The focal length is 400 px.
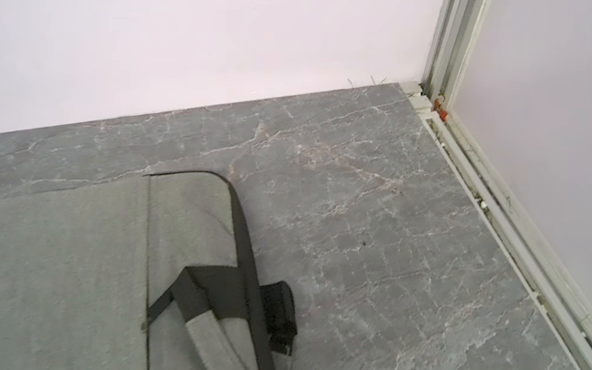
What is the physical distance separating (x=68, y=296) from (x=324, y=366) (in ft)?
0.640

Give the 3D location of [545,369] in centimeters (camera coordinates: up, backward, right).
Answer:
(-12.5, -28.7, 18.2)

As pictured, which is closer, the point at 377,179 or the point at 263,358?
the point at 263,358

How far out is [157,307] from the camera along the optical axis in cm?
28.0

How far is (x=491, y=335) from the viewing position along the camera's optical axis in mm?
302

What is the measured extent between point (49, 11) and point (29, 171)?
0.148 meters

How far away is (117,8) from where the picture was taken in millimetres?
406

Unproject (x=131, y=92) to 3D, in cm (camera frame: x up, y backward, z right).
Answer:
(9.8, -46.1, -18.8)

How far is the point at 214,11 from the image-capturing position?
0.428m

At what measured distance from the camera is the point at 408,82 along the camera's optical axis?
0.532 m

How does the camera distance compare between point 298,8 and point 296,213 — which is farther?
point 298,8

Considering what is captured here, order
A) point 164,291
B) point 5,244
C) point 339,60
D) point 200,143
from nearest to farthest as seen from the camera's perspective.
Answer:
point 164,291
point 5,244
point 200,143
point 339,60

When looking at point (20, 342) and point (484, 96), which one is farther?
point (484, 96)

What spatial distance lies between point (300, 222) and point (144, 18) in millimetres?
256

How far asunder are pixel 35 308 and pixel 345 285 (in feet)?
0.765

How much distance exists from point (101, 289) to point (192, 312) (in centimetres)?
8.1

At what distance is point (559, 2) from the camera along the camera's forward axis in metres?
0.347

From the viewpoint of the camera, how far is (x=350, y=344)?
291 millimetres

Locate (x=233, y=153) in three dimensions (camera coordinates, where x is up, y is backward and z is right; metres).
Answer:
(0.031, -0.426, -0.066)

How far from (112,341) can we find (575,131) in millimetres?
405

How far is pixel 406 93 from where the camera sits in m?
0.515

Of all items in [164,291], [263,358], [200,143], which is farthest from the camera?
[200,143]

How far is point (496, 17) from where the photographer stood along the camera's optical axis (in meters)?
0.414
